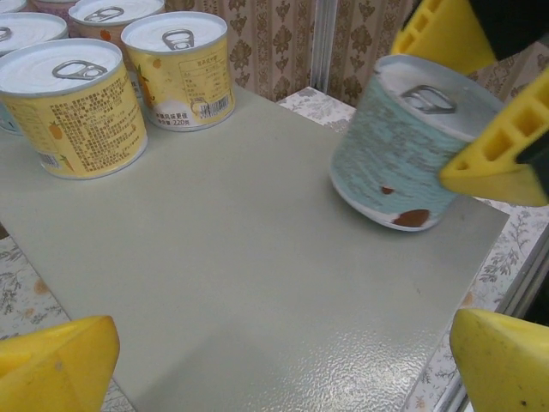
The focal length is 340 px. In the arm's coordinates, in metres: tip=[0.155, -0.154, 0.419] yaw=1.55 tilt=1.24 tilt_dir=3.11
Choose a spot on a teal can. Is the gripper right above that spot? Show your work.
Teal can: at (391, 163)
Where the gripper would land: (282, 391)
Error right in the picture ~ 0.052 m
Error up in the picture ~ 0.082 m
Picture right, in the arm's axes = (cos(yaw), sin(yaw)) = (cos(1.55), sin(1.55)) = (0.021, 1.000)
Picture up, in the arm's axes = (-sin(yaw), cos(yaw)) = (-1.000, 0.021)
Move = error right * picture right + error up * picture up = 0.052 * (0.021, 1.000) + 0.082 * (-1.000, 0.021) = (-0.081, 0.054) m
New position = tip + move = (0.155, -0.154) + (-0.081, 0.054) = (0.074, -0.100) m
Length of the move = sqrt((-0.081)**2 + 0.054**2) = 0.097 m
Lined up (within 0.02 m)? 0.097 >= 0.02, so no
